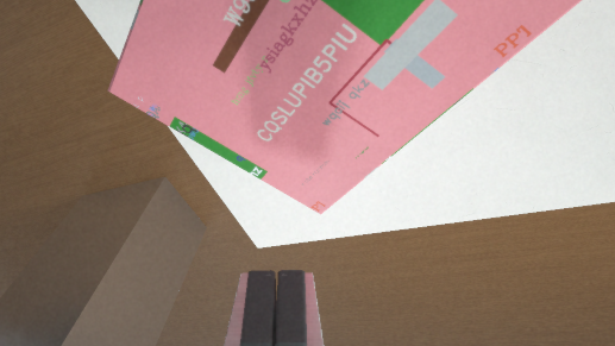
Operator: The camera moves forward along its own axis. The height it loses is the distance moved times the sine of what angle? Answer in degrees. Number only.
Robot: 46
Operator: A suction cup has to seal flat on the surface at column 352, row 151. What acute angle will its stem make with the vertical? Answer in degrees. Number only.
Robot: 0
